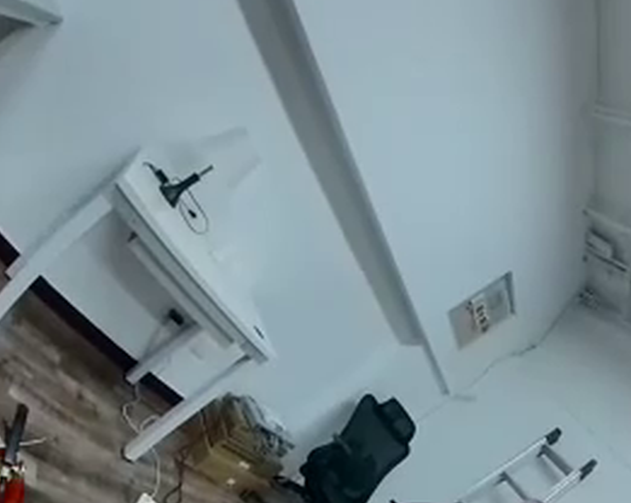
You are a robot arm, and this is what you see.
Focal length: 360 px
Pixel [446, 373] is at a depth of 96.0 in.
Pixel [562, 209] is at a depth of 85.2 in.
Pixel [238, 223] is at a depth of 69.0 in.
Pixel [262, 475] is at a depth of 76.2 in.
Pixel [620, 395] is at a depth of 73.3 in.
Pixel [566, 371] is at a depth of 88.9 in.
